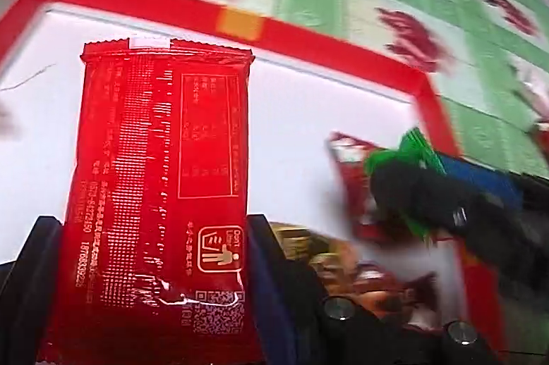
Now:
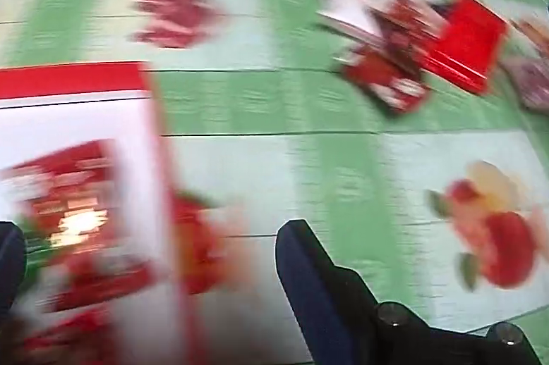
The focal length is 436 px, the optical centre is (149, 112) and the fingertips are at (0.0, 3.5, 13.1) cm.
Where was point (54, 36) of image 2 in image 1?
[317, 18]
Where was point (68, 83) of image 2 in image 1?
[361, 68]
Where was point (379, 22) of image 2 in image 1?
out of view
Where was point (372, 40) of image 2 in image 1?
out of view
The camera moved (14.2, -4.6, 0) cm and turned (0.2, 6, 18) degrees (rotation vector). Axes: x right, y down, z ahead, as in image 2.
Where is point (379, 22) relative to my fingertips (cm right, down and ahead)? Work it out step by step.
Same point in image 1: out of view, so can't triangulate
Depth: about 30.0 cm
Right of the camera: about 18.0 cm
Down from the camera: about -7.1 cm
Offset = (right, down, depth) - fingertips = (18.0, -7.1, 30.0) - (0.0, 3.5, 13.1) = (18.0, -10.6, 16.9) cm
Would the fingertips close on that exact spot? no
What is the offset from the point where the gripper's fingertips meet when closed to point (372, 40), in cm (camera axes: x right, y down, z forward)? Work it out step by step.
Same point in image 1: out of view, so can't triangulate
Depth: about 29.5 cm
Right of the camera: about 16.9 cm
Down from the camera: about -5.5 cm
Offset = (right, down, depth) - fingertips = (16.9, -5.5, 29.5) - (0.0, 3.5, 13.1) = (16.9, -9.0, 16.4) cm
Would the fingertips close on that exact spot? no
